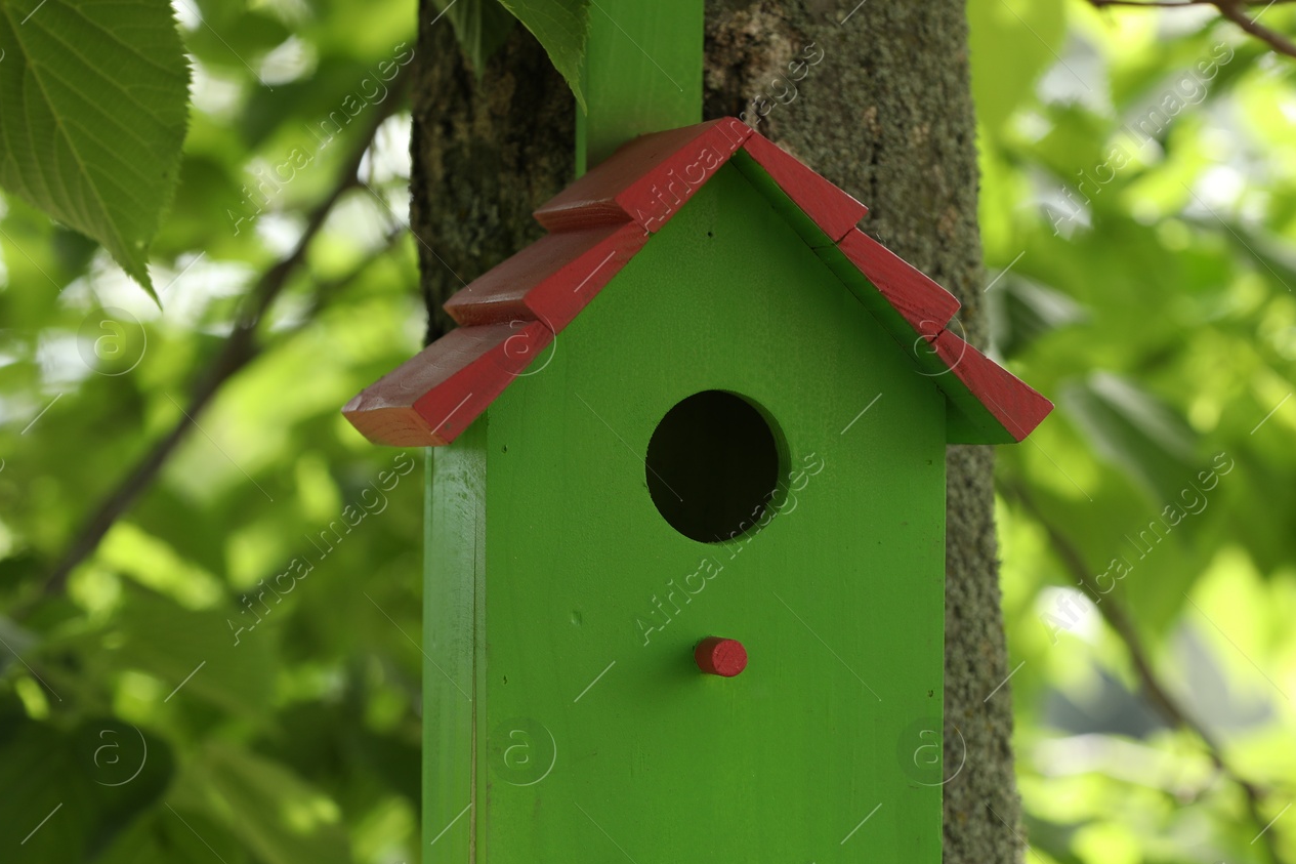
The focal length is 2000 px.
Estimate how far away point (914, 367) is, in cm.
50.2
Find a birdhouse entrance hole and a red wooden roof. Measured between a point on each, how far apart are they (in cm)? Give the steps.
Birdhouse entrance hole: pixel (712, 466), depth ≈ 56.6 cm
Red wooden roof: pixel (605, 251), depth ≈ 45.7 cm
Offset across the image ≈ 5.0 cm
Depth offset = 56.6 - 45.7 = 10.9 cm
Total distance = √(offset across the image² + depth offset²) = √(5.0² + 10.9²) = 12.0 cm
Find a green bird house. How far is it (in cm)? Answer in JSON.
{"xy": [693, 566], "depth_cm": 47.8}
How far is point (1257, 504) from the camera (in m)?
0.802
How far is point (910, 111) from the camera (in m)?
0.519
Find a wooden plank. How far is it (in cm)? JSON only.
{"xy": [452, 674], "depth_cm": 47.6}
